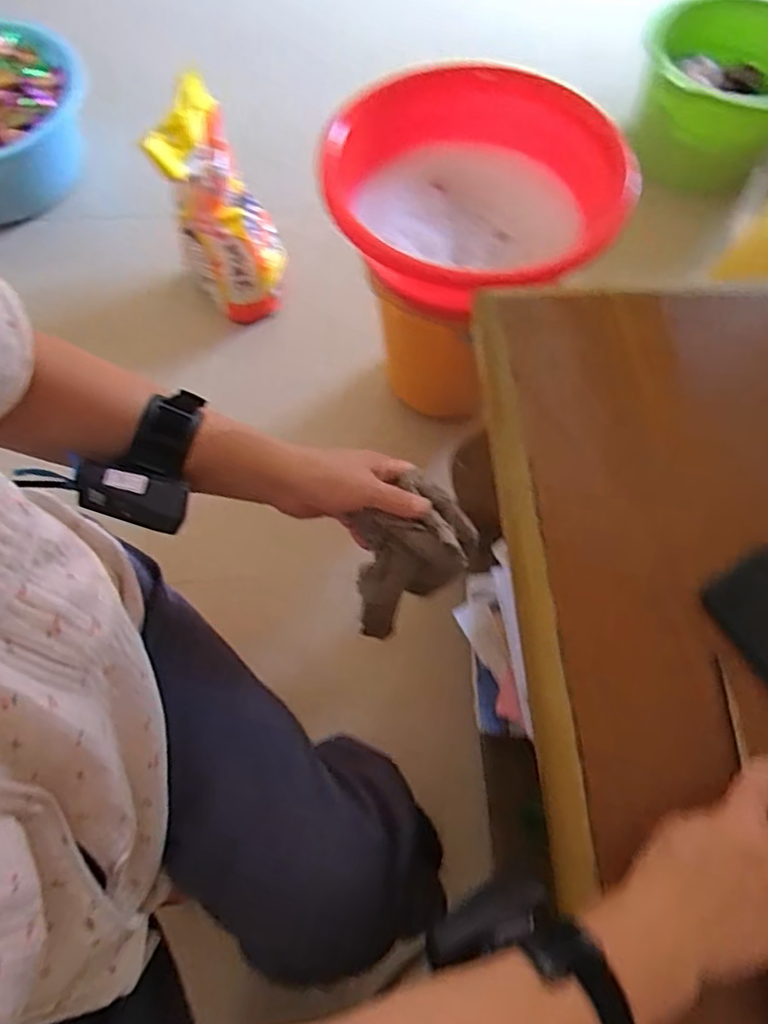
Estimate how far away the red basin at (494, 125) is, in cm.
78.6
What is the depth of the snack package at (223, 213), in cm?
108.9
